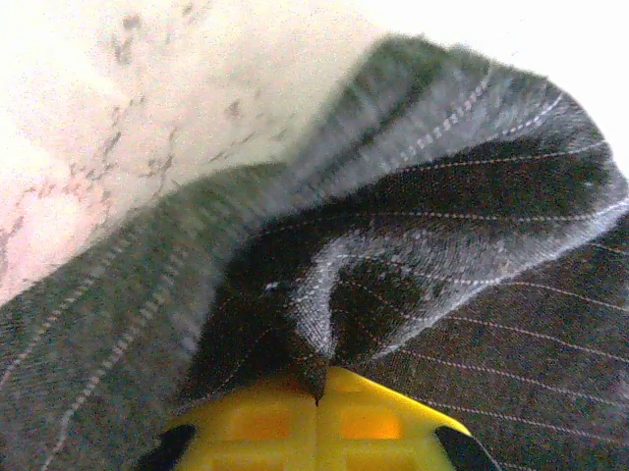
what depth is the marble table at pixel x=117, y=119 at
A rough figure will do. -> About 7 cm
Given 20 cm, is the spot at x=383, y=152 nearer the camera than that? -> Yes
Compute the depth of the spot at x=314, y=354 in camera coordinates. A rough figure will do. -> About 8 cm
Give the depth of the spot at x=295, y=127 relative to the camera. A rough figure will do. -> About 8 cm
